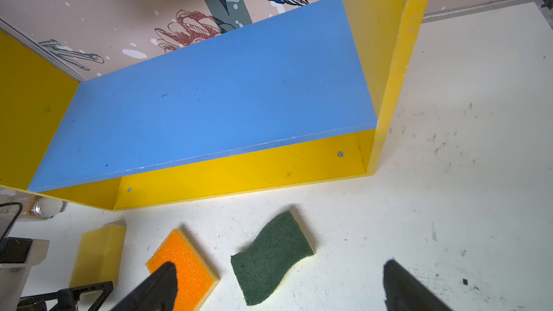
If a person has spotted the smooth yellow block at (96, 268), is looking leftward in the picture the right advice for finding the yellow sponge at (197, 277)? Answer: no
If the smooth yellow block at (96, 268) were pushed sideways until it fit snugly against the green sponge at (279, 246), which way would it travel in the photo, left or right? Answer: right
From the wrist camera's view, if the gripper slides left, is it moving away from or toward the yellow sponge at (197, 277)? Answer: toward
